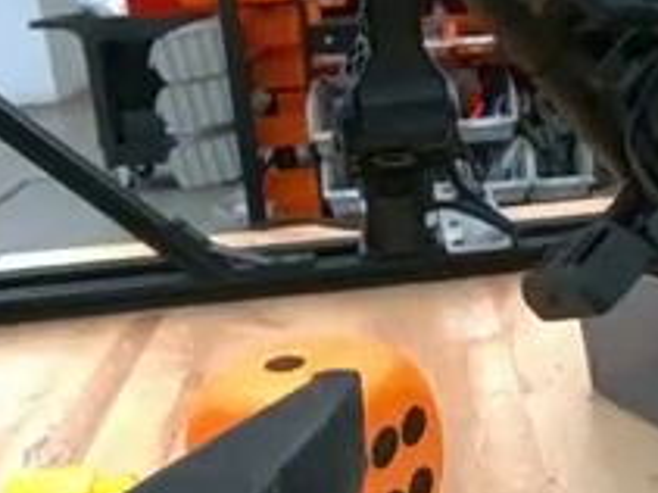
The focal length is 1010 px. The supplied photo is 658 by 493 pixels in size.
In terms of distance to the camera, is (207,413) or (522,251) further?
(522,251)

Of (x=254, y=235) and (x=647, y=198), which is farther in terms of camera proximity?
(x=254, y=235)

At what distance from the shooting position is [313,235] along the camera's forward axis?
0.836 metres

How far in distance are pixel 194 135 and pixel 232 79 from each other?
0.952 ft

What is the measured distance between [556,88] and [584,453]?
188mm

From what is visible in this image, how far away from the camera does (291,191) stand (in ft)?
8.551

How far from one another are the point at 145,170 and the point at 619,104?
10.877 ft

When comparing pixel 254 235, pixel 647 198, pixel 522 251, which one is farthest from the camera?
pixel 254 235

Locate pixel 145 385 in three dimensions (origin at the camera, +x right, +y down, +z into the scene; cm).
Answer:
(-10.6, 8.3, 64.0)

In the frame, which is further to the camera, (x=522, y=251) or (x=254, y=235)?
(x=254, y=235)

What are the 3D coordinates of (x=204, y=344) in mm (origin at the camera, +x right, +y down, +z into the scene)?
(-77, 64, 689)

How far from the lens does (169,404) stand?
61.0cm

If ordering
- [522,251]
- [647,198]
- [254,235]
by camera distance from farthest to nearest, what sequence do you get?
1. [254,235]
2. [522,251]
3. [647,198]

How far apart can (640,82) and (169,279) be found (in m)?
0.473

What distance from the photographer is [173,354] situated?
68.4 centimetres

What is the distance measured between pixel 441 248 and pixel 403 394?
1.191 ft

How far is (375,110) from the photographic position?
710mm

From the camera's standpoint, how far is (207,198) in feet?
9.913

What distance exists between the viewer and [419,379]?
424mm

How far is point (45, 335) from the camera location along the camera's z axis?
746mm

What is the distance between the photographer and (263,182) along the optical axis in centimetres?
261.0

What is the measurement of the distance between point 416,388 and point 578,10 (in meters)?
0.167

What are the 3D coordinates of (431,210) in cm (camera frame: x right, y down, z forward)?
(8.4, -2.8, 80.6)
